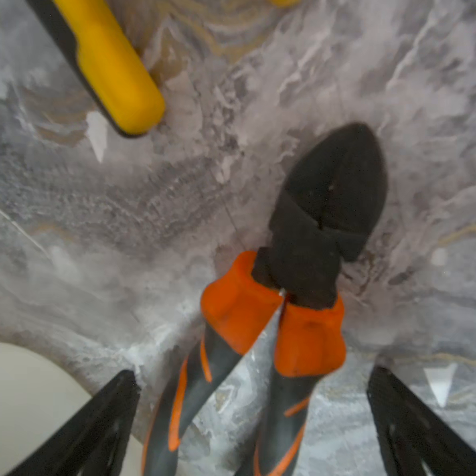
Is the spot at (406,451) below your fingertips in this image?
yes
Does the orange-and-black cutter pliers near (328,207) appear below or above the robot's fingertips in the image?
above
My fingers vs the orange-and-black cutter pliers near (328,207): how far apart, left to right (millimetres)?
16 to the right
